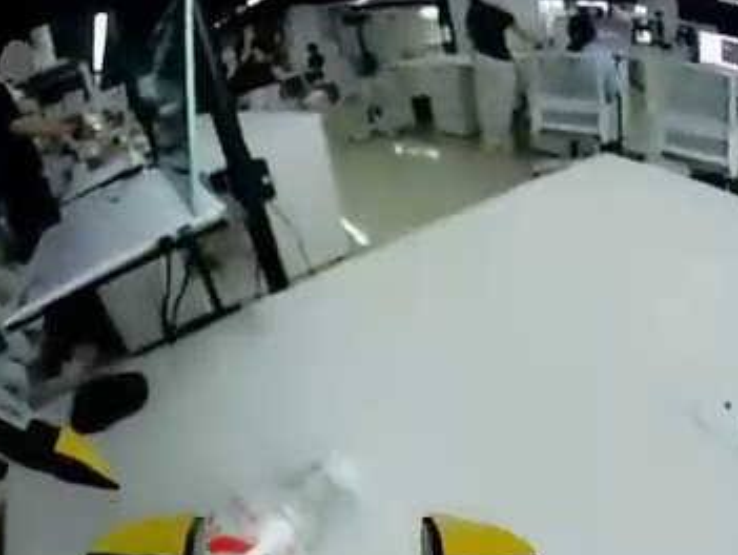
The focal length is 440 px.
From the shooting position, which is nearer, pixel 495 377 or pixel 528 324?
pixel 495 377

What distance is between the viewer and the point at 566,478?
0.275 meters

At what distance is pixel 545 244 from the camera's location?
571mm

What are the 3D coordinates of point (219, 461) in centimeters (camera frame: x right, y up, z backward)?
(-12.2, -15.4, -33.5)

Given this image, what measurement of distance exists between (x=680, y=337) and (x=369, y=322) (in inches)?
13.36

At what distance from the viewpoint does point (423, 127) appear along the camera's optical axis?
4.622 m

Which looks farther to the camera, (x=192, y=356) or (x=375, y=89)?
(x=375, y=89)

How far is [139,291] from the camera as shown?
1.707 meters

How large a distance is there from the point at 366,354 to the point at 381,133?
4580 mm

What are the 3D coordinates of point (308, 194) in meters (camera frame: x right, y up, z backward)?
(-0.262, 0.369, -1.935)

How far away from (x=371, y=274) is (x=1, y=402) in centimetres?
44.2

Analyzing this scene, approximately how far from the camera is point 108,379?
1.359 ft

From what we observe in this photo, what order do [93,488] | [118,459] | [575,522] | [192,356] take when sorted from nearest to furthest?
[575,522] → [93,488] → [118,459] → [192,356]

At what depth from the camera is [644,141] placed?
2.575 m

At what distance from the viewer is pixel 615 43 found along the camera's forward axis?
234.0 cm

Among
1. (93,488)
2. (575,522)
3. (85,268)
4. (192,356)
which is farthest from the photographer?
(192,356)

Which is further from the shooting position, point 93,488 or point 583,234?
point 583,234

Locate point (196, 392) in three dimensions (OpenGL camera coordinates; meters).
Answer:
(-0.173, -0.116, -0.417)

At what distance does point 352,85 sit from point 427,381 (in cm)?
497.3

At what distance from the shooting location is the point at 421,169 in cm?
343.1

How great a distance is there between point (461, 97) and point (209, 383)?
13.096 feet

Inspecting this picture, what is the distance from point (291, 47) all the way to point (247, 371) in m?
5.076

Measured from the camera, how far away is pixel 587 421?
1.036ft
